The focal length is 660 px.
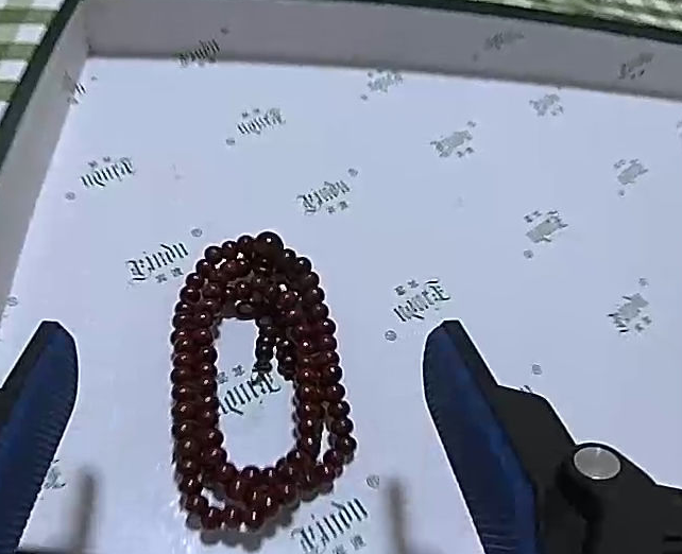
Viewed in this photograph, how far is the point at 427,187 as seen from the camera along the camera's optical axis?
0.224 m

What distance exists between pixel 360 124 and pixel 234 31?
6.5cm

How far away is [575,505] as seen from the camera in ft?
0.258

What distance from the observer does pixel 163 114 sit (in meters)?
0.228

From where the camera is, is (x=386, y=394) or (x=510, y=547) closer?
(x=510, y=547)

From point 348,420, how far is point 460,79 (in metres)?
0.168

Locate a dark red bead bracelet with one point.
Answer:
[258,383]

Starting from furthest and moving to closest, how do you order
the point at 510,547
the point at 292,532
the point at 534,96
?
the point at 534,96, the point at 292,532, the point at 510,547

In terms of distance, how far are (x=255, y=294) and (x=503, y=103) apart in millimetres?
147

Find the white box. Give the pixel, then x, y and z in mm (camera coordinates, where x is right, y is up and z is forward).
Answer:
(465, 38), at (54, 98, 259)

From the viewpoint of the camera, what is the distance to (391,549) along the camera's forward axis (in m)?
0.147

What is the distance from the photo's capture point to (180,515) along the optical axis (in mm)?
144

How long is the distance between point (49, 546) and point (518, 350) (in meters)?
0.136

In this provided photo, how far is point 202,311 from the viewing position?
0.169 meters

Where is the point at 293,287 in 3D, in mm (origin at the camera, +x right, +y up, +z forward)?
(-13, -3, 175)

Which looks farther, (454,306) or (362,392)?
(454,306)

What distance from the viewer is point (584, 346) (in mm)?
192

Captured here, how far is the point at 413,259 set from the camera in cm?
20.3

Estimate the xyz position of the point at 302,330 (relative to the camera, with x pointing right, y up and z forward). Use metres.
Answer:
(-0.010, -0.014, 0.169)
